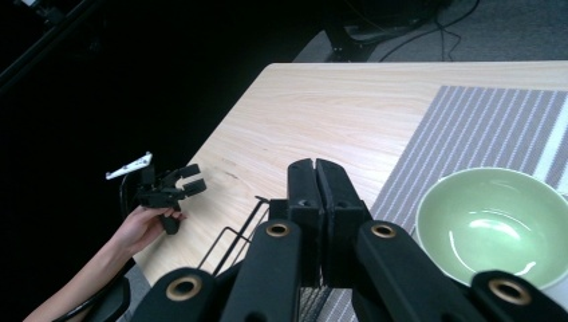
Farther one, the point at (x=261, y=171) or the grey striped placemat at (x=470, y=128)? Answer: point at (x=261, y=171)
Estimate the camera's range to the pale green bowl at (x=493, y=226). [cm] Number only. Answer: 30.6
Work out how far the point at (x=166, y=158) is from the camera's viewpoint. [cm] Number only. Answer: 130.9
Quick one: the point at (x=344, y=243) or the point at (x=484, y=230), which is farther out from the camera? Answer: point at (x=484, y=230)
